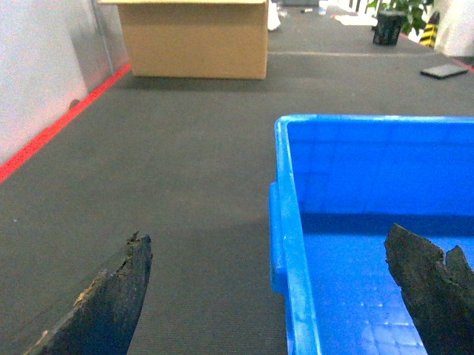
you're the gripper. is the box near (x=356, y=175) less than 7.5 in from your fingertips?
No
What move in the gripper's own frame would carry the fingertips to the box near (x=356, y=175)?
Right 5.7 in, then down 5.1 in, then forward 11.1 in
